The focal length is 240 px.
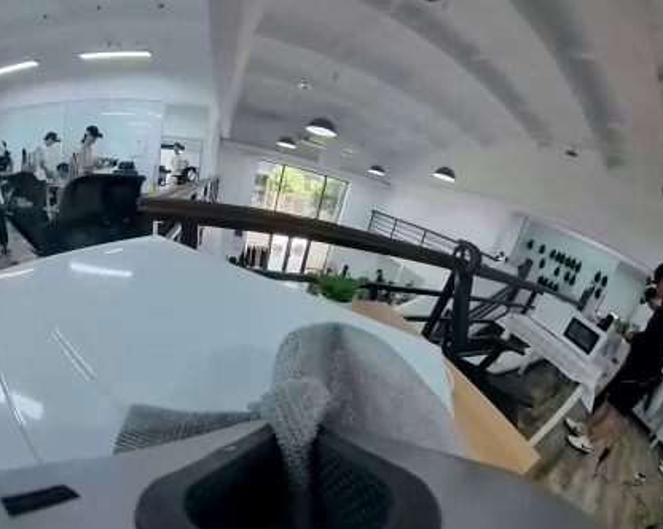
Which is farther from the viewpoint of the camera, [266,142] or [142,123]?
[266,142]

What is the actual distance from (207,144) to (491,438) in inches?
228.17

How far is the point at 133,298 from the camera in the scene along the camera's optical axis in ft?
0.60

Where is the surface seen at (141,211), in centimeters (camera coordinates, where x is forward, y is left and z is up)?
(66.4, 62.3, 20.1)

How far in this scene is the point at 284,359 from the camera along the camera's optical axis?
0.359 ft

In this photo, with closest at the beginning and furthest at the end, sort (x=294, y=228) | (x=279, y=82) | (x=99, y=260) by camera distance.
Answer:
(x=99, y=260)
(x=294, y=228)
(x=279, y=82)

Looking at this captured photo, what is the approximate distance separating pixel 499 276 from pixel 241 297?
1.62 metres

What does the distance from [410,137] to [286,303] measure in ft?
23.43

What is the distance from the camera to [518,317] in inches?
66.09

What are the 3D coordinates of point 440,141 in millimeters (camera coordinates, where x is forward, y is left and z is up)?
(5846, -2806, 3186)

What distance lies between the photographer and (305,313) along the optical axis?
0.845 feet

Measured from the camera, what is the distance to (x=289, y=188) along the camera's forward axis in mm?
7150

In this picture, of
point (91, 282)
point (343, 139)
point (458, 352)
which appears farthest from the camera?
point (343, 139)

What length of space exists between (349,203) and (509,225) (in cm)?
454.1

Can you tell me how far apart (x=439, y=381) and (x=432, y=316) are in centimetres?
141.0

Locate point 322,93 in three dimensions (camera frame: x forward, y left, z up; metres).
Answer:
(4.757, 0.099, 3.670)

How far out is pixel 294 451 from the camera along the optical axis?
0.07 meters

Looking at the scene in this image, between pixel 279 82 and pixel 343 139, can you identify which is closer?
pixel 279 82

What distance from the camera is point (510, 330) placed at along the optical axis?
1690 mm

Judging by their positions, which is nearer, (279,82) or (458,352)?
(458,352)

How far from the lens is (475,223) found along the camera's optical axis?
5.72 meters

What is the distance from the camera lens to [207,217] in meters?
0.77

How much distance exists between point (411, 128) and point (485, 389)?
6.23 metres
